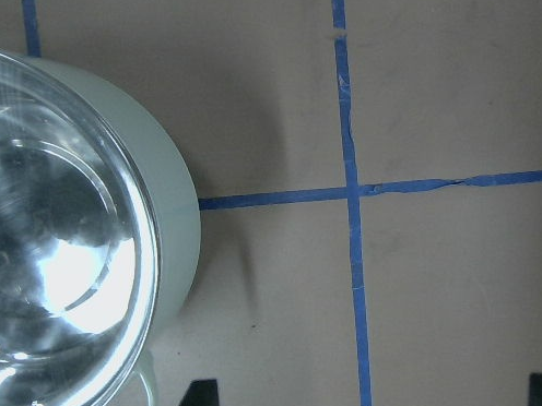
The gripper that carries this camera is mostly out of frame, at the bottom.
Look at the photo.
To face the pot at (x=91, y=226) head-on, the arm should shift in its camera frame up.
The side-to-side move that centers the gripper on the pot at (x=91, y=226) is nineteen centimetres to the left.
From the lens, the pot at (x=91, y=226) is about thirty-eight centimetres away.
